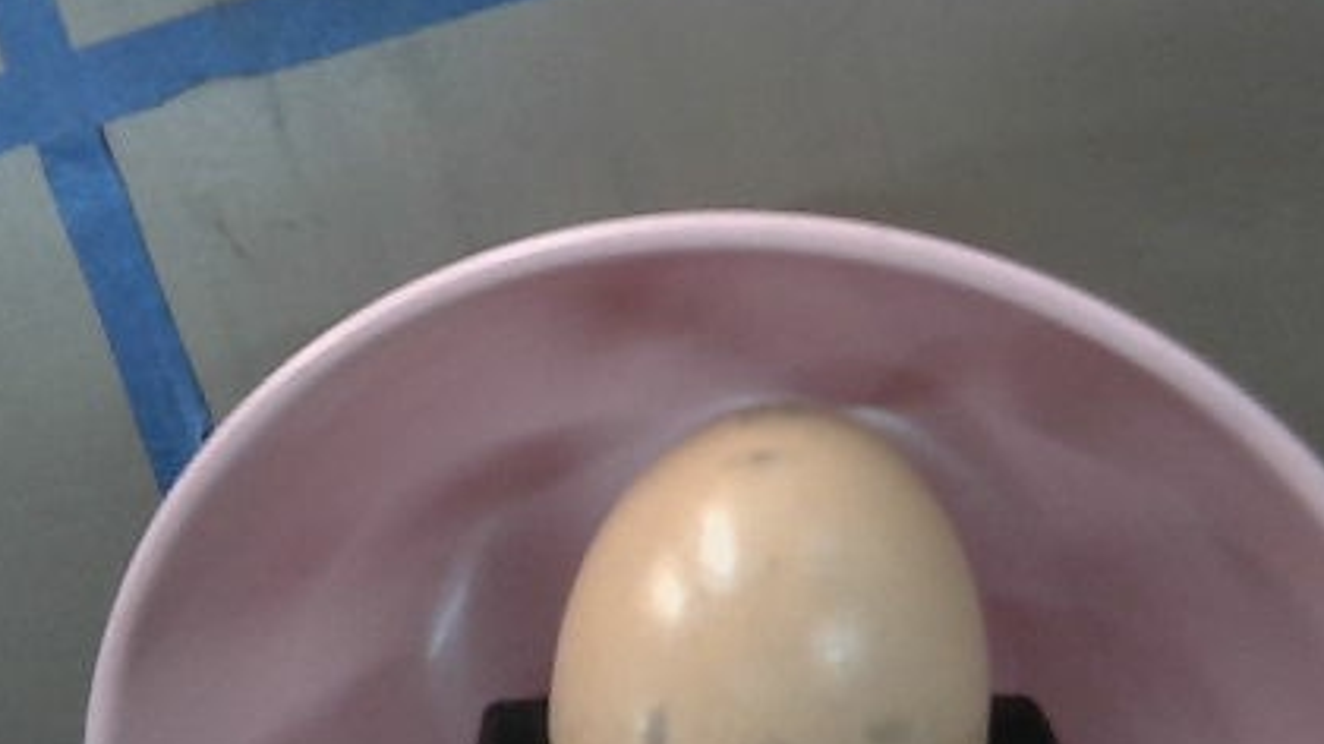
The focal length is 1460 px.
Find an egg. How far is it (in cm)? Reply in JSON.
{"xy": [770, 685], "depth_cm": 12.9}
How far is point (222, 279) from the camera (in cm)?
19.3
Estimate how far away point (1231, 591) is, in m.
0.15
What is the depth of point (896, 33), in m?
0.17
